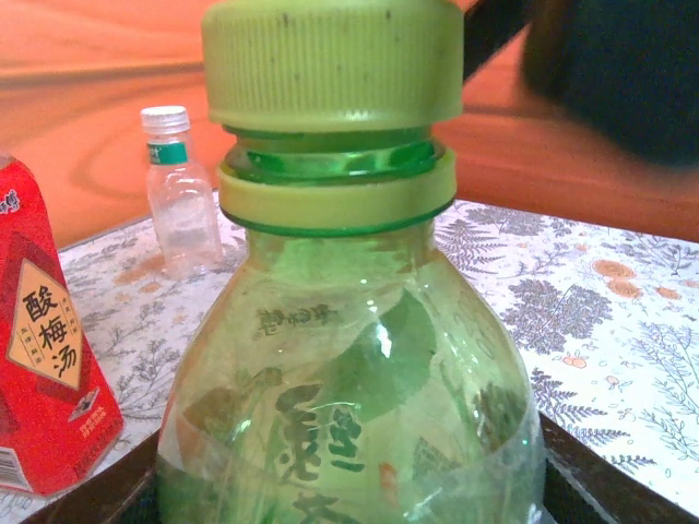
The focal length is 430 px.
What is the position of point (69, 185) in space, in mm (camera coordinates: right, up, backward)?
(-355, 96, -533)

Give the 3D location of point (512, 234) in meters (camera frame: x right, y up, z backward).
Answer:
(0.202, 0.033, -0.528)

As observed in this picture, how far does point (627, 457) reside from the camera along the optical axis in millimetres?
249

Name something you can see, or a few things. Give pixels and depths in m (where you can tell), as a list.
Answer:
- green bottle (350, 414): 0.056 m
- small bottle (181, 214): 0.408 m
- red bottle (43, 360): 0.201 m
- green cap (333, 64)

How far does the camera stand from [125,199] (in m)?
0.602

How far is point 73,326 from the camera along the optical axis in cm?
21.9

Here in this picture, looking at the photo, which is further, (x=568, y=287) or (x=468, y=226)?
(x=468, y=226)

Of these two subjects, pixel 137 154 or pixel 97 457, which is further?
pixel 137 154

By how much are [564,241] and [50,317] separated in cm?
50.6

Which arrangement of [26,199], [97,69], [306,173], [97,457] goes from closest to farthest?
[306,173] → [26,199] → [97,457] → [97,69]

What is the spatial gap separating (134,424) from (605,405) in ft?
1.021

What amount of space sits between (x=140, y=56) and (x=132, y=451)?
64.3 centimetres

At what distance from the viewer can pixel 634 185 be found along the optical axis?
55.5 cm

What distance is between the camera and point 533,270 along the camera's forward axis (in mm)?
447

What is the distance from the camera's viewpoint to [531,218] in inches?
22.48

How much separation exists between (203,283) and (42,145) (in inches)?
10.88

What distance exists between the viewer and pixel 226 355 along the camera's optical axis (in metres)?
0.066

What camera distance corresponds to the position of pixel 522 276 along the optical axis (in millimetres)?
436
